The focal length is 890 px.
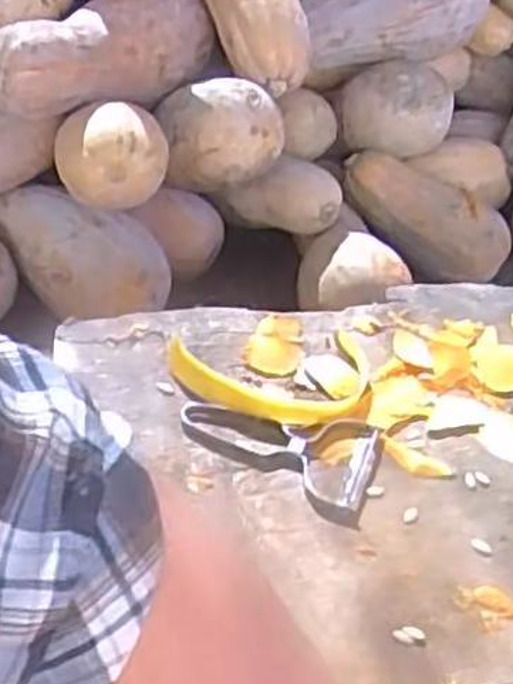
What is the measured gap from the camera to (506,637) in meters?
0.58

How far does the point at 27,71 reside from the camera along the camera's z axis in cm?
112.1

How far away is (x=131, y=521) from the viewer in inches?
10.19

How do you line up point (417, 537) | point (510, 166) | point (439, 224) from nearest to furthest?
point (417, 537)
point (439, 224)
point (510, 166)

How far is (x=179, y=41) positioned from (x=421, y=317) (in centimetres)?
64.4

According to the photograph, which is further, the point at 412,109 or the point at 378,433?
the point at 412,109

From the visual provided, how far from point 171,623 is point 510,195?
1517 mm

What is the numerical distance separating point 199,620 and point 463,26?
1424 millimetres

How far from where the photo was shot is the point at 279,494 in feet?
2.14

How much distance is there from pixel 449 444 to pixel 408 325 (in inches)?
6.27

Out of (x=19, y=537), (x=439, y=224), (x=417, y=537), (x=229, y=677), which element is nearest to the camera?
(x=19, y=537)

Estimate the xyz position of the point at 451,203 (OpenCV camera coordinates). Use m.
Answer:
(0.314, -0.226, 1.458)

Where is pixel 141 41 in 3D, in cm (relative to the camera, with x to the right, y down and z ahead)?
(-16.4, -42.8, 123.6)

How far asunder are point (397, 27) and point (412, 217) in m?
0.34

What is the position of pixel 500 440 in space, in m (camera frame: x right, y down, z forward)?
(0.191, 0.076, 0.728)

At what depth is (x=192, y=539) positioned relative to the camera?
0.922 ft

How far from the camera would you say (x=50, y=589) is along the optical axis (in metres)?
0.23

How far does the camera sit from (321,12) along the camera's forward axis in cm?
149.4

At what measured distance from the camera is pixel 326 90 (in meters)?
1.63

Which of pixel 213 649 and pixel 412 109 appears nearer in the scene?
pixel 213 649

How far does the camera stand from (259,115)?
1.24m

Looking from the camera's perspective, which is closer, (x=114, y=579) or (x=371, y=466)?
(x=114, y=579)

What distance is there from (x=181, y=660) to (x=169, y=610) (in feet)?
0.04
